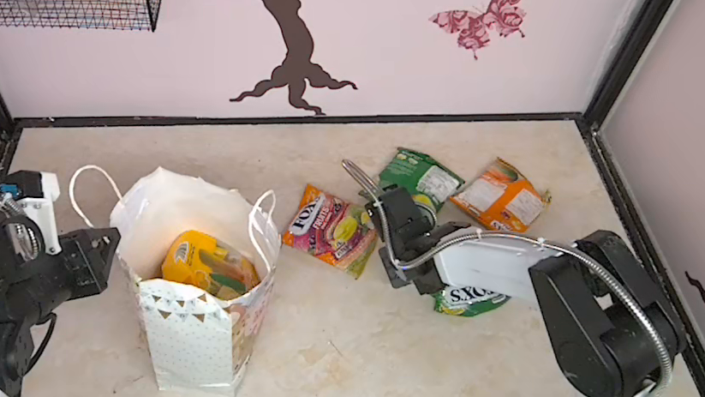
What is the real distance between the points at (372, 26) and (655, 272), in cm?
65.4
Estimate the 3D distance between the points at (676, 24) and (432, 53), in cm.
40.6
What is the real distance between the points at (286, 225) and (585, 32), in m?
0.677
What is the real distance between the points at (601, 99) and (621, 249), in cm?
76.9
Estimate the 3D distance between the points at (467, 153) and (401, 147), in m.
0.129
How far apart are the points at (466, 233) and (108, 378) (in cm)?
54.8
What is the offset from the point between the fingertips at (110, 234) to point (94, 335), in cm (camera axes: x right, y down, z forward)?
-7.5, 17.1, 19.6
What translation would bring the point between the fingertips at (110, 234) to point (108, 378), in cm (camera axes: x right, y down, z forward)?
-4.4, 22.3, 15.6
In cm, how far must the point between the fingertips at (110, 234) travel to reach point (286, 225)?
37.5
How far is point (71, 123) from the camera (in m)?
1.231
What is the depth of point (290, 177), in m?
1.151
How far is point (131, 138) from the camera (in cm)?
119.6
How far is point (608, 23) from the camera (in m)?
1.146
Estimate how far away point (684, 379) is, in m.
0.909
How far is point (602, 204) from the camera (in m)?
1.119
